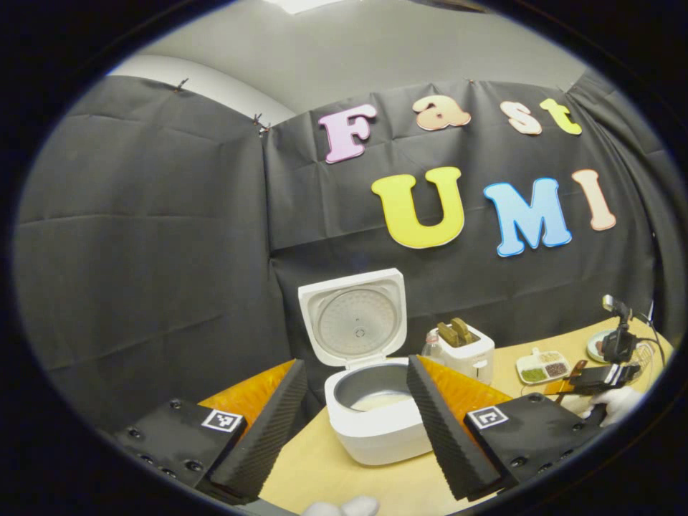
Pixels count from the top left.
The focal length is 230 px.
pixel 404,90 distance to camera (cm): 86.5
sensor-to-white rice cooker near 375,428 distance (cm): 28.8
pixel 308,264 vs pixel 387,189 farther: pixel 308,264
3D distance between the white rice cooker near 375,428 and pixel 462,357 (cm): 30.3
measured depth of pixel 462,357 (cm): 46.3
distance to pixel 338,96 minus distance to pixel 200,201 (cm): 147.7
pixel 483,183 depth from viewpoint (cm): 74.2
